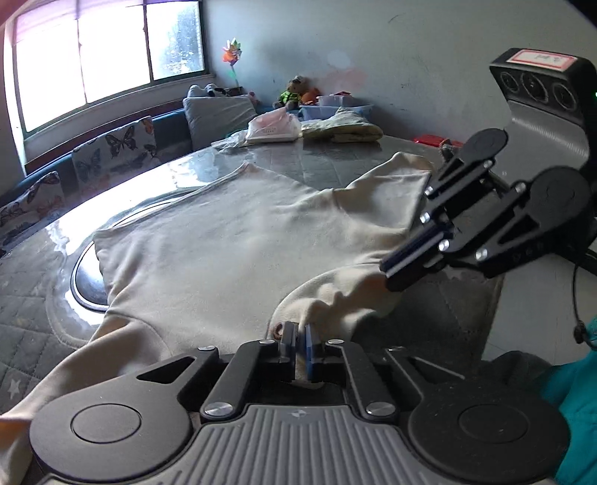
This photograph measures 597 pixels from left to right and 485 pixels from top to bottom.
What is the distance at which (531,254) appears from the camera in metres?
0.11

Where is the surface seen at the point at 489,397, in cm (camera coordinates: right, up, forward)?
(5.0, -3.6, 5.4)

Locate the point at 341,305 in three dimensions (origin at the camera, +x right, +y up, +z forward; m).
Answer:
(0.027, -0.029, 0.175)

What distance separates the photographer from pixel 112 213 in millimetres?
404

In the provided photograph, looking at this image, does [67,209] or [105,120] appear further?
[105,120]

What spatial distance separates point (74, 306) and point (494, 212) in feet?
1.23

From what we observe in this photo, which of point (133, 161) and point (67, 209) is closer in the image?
point (67, 209)

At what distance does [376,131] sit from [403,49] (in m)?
1.37

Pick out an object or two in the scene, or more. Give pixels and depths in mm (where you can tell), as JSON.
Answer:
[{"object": "round inset", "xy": [86, 287], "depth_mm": 248}, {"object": "cream long-sleeved shirt", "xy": [231, 254], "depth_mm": 266}, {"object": "teal sleeve", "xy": [575, 392]}, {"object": "round grey table", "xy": [328, 168], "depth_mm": 460}]

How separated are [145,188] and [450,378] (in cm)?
57.4

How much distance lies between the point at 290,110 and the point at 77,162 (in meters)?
1.66

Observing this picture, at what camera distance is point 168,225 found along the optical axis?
1.072 feet

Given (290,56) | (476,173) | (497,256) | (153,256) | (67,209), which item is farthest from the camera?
(290,56)

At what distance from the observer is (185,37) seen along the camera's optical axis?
2175 millimetres

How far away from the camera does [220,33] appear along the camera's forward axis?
7.047 ft

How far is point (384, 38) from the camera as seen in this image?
52.91 inches

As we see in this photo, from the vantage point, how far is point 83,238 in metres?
0.34

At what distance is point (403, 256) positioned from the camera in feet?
0.59
